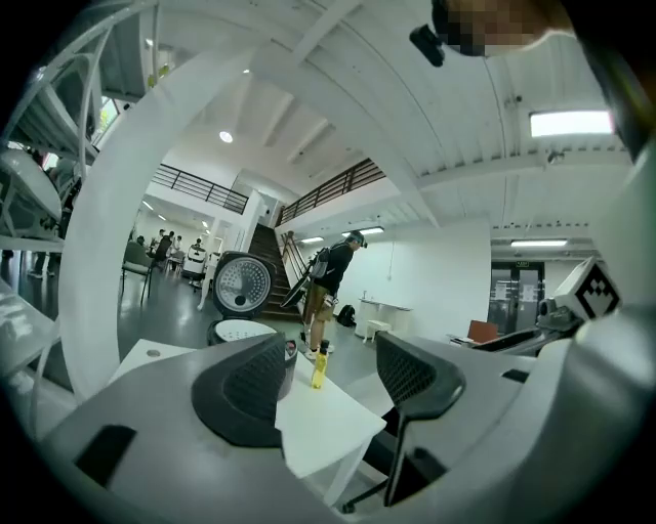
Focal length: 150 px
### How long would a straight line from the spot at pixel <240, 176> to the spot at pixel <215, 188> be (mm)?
1028 mm

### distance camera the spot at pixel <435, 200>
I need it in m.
2.208 m

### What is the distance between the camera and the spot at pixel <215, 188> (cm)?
445.3 cm

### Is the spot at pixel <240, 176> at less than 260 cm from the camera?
no

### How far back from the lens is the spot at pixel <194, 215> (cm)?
416.9 cm

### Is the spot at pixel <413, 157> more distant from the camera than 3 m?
no

